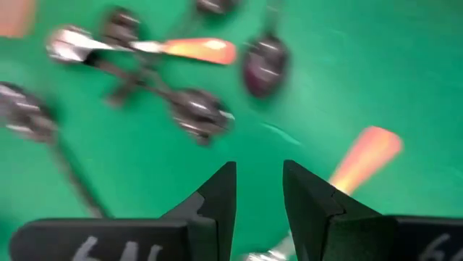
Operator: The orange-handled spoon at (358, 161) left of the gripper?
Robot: No
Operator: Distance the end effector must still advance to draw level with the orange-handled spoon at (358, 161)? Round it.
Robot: 8cm
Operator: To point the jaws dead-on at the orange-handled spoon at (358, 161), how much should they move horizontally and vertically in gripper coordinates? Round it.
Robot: Right 9cm, down 4cm
